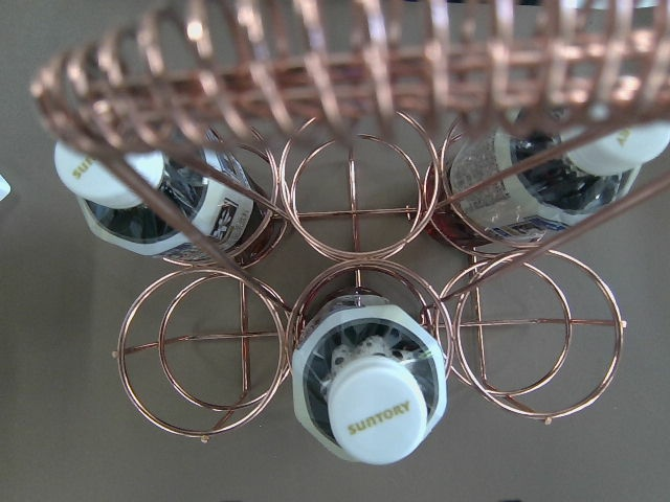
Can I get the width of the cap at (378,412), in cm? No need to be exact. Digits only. 3
